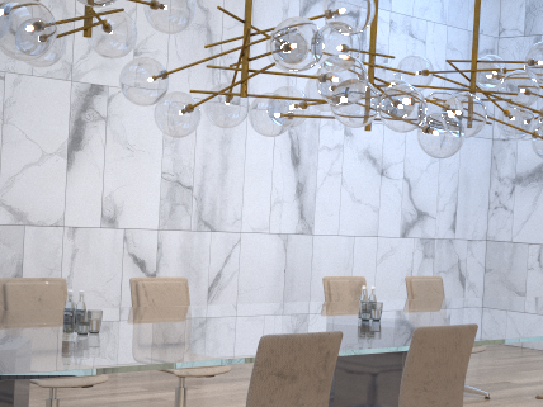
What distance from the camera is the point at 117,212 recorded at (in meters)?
10.1

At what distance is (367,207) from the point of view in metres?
12.3

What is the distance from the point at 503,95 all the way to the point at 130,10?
3708mm

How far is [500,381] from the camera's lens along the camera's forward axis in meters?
10.5

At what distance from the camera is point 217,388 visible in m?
9.29

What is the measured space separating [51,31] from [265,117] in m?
2.15

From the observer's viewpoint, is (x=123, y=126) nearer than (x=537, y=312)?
No

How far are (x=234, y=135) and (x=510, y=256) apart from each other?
4.32m

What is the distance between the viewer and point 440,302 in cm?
896

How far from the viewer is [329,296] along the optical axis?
8896mm

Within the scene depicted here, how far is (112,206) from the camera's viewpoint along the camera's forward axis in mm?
10082

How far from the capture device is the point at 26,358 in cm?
481

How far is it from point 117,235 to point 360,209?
3.17 meters

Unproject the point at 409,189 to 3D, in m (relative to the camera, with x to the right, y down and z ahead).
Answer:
(1.57, -0.16, 12.77)

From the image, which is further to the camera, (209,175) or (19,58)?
(209,175)

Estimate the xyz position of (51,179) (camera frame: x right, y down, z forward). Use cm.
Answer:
(-186, -20, 966)

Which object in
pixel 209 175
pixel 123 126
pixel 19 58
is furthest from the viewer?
pixel 209 175

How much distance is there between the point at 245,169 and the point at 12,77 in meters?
2.64

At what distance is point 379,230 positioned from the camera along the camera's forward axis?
40.9 feet

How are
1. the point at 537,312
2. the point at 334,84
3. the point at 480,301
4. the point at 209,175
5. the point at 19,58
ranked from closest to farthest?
the point at 19,58, the point at 334,84, the point at 537,312, the point at 480,301, the point at 209,175

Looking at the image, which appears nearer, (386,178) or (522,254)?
(386,178)

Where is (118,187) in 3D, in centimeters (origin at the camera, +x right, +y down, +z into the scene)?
(-136, -14, 1012)

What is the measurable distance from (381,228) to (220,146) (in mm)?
2484
